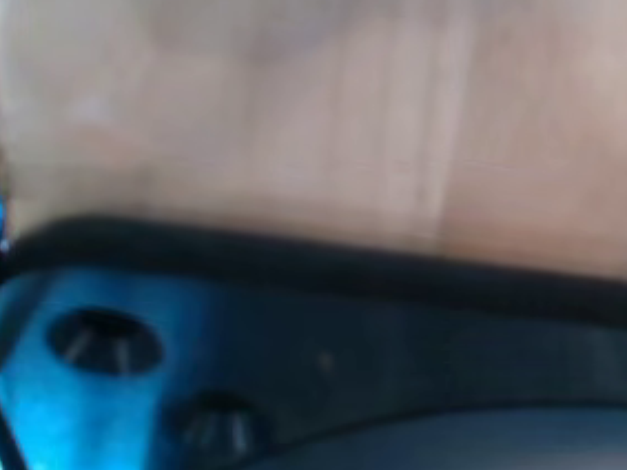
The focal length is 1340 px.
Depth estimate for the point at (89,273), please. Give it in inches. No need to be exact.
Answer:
Approximately 5 in.
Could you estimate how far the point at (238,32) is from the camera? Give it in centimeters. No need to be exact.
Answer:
It's 12 cm away.
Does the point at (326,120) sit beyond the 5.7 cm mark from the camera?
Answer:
Yes
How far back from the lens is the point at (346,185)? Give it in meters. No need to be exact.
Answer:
It's about 0.13 m away.
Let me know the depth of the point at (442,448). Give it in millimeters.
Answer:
About 138 mm from the camera.
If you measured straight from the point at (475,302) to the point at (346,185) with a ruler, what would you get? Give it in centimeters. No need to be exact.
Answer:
2 cm or so.
